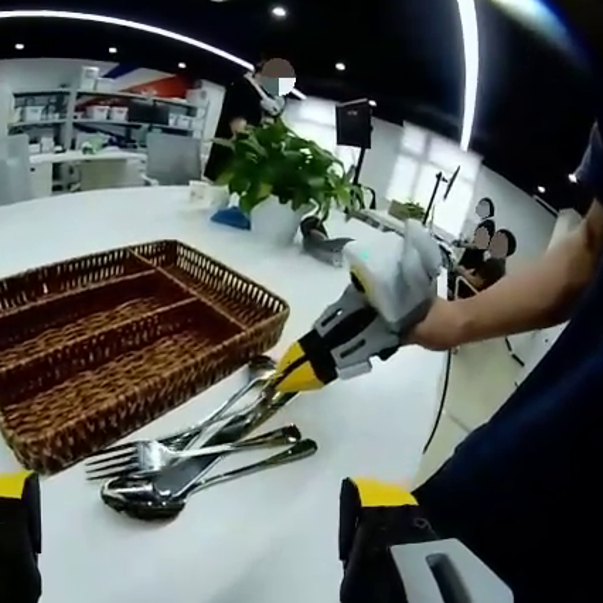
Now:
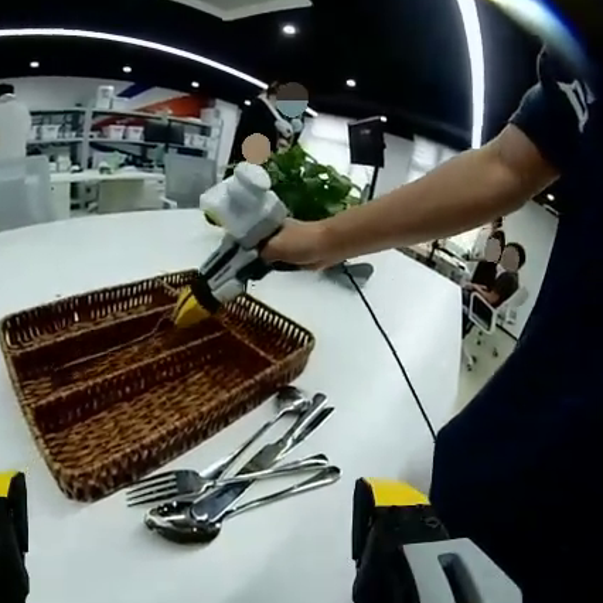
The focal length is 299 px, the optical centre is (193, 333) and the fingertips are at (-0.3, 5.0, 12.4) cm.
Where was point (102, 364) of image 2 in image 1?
[67, 333]
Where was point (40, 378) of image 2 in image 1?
[6, 350]
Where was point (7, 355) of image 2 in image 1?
out of view
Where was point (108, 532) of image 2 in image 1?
[65, 507]
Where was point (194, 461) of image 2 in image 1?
[158, 432]
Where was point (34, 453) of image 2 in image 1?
out of view
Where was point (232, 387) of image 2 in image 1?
[200, 354]
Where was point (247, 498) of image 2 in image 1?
[214, 472]
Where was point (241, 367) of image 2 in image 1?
[211, 336]
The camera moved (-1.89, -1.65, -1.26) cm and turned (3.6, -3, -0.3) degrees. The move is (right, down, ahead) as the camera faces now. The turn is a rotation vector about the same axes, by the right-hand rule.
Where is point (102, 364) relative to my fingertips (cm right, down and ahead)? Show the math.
Match in image 1: (67, 333)
Lens distortion: too large to triangulate
Depth by eye ~ 34.7 cm
Right of the camera ~ -10.9 cm
Down from the camera ~ 3.7 cm
From the fingertips = (right, down, depth) - fingertips = (-10.9, 3.7, 34.7) - (-0.3, 5.0, 12.4) = (-10.6, -1.3, 22.3) cm
Would closing now pinch that exact spot? no
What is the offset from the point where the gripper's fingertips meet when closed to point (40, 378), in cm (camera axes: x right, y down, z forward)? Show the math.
Match in image 1: (6, 350)
Lens distortion: too large to triangulate
Depth by eye ~ 31.0 cm
Right of the camera ~ -17.6 cm
Down from the camera ~ 5.2 cm
From the fingertips = (right, down, depth) - fingertips = (-17.6, 5.2, 31.0) - (-0.3, 5.0, 12.4) = (-17.3, 0.2, 18.6) cm
Would closing now pinch that exact spot? no
